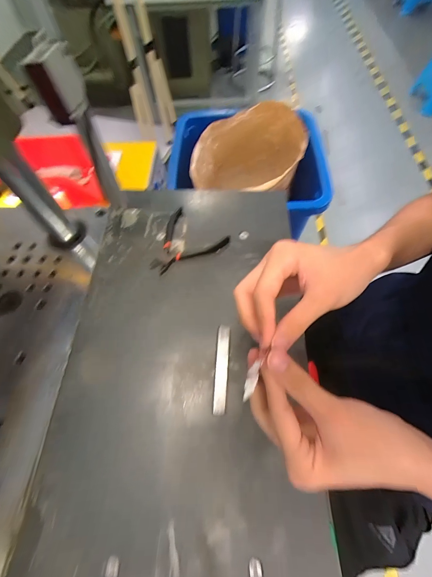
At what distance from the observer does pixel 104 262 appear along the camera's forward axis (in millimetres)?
375

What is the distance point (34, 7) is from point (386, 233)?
1.267ft

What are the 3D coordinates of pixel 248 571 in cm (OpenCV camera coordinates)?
(2.9, 25.7, 23.1)

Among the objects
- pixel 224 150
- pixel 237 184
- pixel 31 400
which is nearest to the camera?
pixel 31 400

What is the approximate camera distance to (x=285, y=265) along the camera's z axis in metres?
0.216

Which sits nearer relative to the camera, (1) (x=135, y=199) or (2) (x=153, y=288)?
(2) (x=153, y=288)

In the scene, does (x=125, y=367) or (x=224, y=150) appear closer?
(x=125, y=367)

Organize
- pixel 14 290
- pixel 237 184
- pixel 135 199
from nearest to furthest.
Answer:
pixel 14 290 → pixel 135 199 → pixel 237 184

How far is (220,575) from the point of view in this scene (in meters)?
0.229

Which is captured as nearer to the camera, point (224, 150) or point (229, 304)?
point (229, 304)

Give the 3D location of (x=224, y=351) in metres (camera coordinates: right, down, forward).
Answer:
(0.010, 0.077, 0.314)

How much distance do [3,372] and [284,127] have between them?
3.222 feet

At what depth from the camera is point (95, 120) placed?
1804mm

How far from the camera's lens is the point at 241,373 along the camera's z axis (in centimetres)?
30.5

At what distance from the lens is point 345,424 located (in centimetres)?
17.4

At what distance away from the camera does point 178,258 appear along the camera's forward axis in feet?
1.240

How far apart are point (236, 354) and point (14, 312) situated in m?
0.309

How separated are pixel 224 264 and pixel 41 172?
45.0cm

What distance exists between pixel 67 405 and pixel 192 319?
0.572ft

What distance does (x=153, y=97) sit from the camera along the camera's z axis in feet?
4.719

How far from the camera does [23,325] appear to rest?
34.0 centimetres

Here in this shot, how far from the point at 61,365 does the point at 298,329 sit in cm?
28.4

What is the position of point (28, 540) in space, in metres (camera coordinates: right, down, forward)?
(-0.174, 0.234, 0.235)
